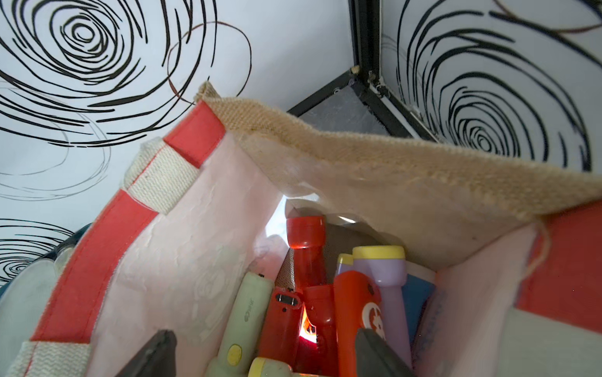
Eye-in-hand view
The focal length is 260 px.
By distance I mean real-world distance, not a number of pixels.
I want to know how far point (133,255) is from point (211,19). 27.5 cm.
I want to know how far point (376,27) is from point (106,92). 37.8 cm.
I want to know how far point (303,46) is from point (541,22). 25.9 cm.
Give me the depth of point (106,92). 30.9 cm.
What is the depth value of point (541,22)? 20.7 cm.
